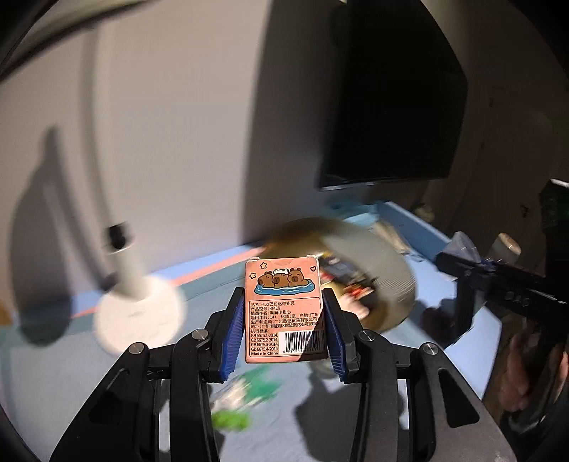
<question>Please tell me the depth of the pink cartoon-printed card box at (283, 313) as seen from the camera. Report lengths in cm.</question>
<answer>10.5</answer>
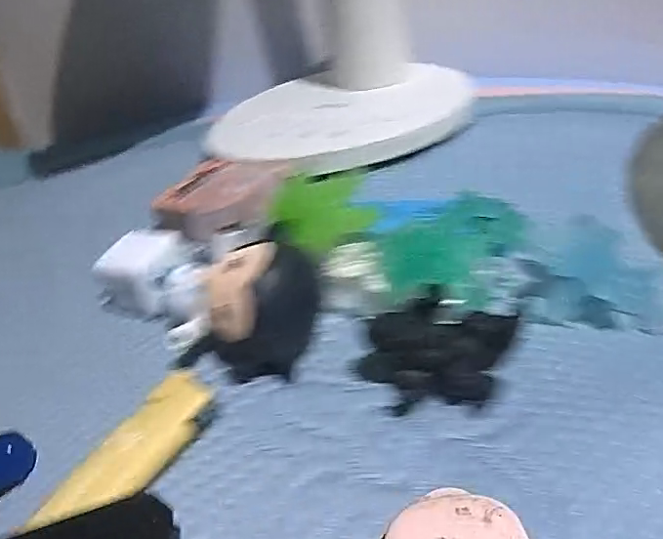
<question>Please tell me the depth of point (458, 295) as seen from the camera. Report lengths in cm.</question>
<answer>17.6</answer>
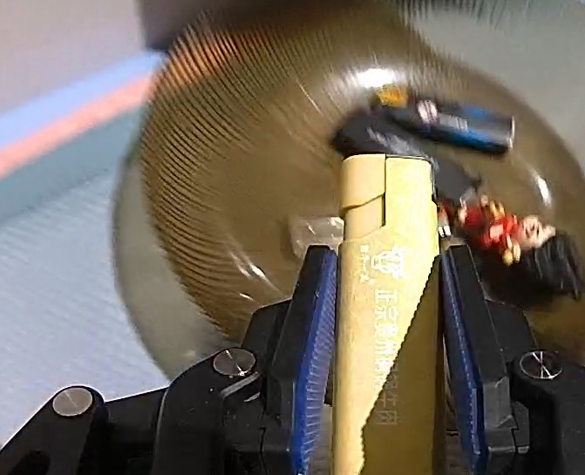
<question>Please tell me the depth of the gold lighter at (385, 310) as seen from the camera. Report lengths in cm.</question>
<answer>11.1</answer>
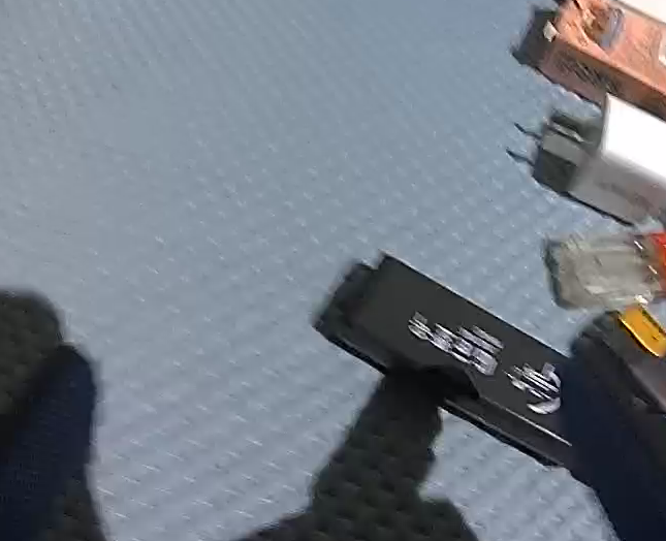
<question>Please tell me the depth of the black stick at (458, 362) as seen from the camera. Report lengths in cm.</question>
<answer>14.3</answer>
